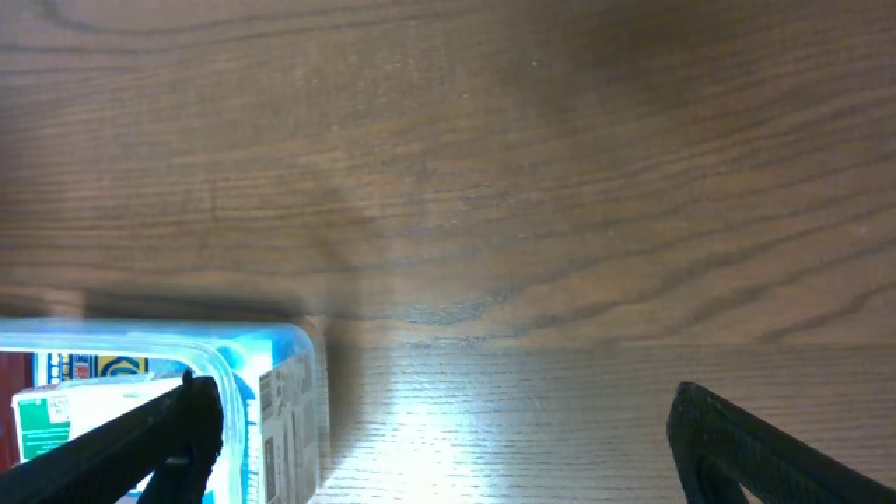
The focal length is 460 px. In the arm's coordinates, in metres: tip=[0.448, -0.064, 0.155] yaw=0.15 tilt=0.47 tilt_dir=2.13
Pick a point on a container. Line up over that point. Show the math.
Container: pixel (231, 352)
Where the gripper would land: (504, 311)
Offset right in the image ≈ -0.129 m
Offset up in the image ≈ -0.016 m
Image right, in the arm's axes = (cos(yaw), sin(yaw)) = (cos(0.15), sin(0.15)) = (0.989, 0.149)
Image up, in the arm's axes = (-sin(yaw), cos(yaw)) = (-0.149, 0.989)
Move = offset right × image right + offset up × image up = -0.129 × (0.989, 0.149) + (-0.016) × (-0.149, 0.989) = (-0.125, -0.035) m
Target = tip + move = (0.448, -0.064) + (-0.125, -0.035) = (0.323, -0.099) m
Length of the move = √((-0.125)² + (-0.035)²) = 0.130 m
Lined up before the move (within 0.02 m)? 0.130 ≥ 0.02, so no
